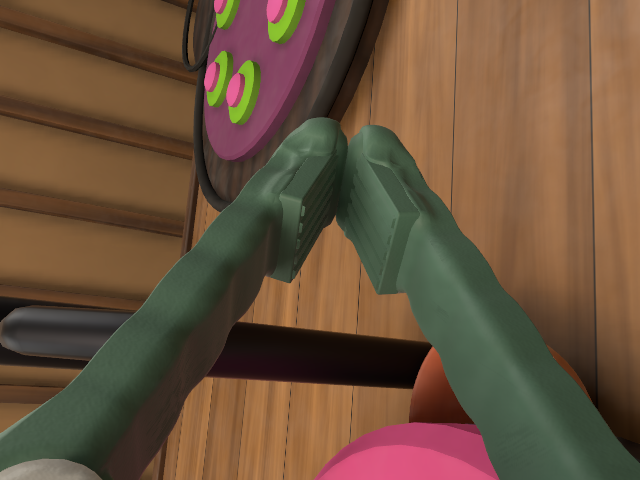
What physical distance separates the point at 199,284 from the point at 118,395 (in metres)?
0.027

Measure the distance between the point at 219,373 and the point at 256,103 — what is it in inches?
20.20

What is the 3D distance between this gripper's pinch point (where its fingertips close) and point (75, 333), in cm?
12.2

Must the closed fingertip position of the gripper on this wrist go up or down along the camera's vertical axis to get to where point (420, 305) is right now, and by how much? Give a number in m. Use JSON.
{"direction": "down", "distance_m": 0.036}

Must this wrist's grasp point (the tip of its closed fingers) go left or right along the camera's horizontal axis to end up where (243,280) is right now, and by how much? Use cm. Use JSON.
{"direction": "left", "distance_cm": 2.2}

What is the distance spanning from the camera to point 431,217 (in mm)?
138

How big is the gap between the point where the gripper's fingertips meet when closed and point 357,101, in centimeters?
49.3

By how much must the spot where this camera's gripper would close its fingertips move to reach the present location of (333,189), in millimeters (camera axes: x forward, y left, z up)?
(-11, 3, -7)

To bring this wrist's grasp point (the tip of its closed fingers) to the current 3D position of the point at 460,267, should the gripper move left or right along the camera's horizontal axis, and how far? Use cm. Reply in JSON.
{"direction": "right", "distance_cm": 2.3}

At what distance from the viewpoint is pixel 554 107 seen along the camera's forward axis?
0.406 m

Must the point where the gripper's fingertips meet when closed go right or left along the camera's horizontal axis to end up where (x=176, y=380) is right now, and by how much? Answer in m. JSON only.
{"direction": "left", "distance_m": 0.030}

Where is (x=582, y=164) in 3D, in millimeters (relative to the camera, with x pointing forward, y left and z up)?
(379, -168, 48)

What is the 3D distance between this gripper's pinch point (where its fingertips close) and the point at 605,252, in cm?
24.4

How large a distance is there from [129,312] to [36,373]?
1230 mm

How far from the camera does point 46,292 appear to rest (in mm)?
1289

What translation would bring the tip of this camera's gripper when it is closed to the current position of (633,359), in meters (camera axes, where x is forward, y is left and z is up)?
(0.152, -0.168, -0.087)

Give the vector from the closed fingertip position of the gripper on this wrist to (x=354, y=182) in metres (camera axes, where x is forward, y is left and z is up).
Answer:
(-0.014, -0.003, -0.005)

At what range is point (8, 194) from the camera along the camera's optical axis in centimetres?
128.0

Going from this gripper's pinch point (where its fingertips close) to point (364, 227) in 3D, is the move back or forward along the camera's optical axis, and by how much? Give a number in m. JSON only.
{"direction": "back", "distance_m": 0.018}

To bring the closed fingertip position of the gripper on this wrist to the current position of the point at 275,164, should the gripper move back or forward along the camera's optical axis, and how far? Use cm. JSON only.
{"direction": "back", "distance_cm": 2.5}
